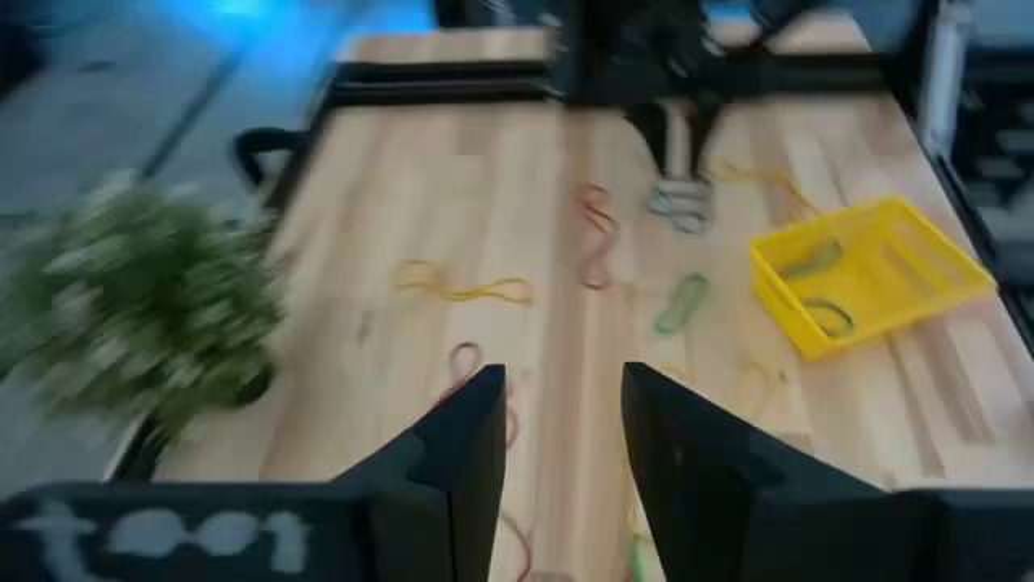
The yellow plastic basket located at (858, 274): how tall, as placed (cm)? 5.7 centimetres.
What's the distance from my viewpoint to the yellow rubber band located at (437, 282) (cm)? 53.1 centimetres.
